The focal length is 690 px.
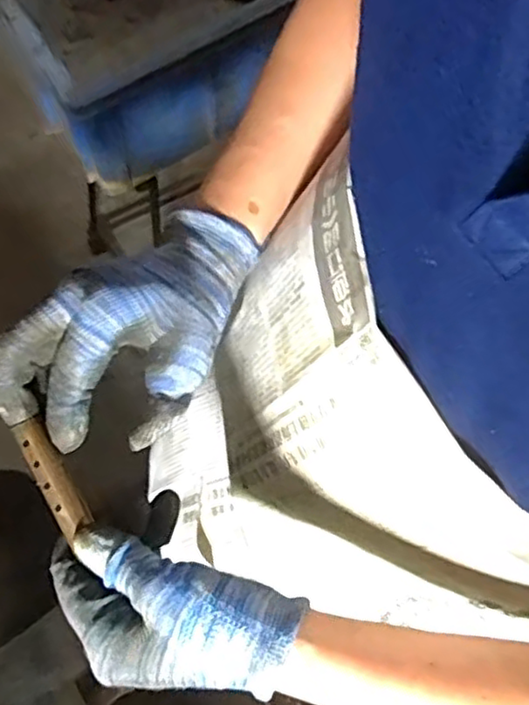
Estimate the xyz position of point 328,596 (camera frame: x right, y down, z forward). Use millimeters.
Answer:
(48, 183, 504)

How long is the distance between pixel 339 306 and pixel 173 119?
0.441 metres

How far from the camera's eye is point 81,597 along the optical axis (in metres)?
0.323

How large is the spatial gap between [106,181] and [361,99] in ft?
1.537

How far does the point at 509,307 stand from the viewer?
23.9 cm

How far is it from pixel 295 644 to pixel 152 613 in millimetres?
66

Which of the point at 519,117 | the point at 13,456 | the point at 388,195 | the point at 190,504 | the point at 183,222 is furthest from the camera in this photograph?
the point at 13,456

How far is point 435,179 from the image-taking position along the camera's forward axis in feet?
0.807

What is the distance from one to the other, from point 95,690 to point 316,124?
46.6cm

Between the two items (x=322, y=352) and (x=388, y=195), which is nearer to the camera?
(x=388, y=195)

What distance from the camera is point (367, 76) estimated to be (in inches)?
11.01

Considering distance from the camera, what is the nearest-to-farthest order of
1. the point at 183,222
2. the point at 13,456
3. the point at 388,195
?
1. the point at 388,195
2. the point at 183,222
3. the point at 13,456

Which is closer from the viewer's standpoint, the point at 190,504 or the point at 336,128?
the point at 336,128

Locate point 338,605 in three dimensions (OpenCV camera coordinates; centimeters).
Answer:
(5.5, 18.9, 50.1)

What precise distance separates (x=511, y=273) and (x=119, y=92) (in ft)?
1.447

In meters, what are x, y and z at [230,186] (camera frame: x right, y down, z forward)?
(-0.019, -0.090, 0.386)

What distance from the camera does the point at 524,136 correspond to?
211mm

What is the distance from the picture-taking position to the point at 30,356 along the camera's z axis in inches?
13.15

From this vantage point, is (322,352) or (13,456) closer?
(322,352)

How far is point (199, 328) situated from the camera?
0.343m

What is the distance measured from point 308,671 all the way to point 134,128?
0.536 m

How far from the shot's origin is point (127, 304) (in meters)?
0.331

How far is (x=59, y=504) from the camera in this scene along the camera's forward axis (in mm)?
340
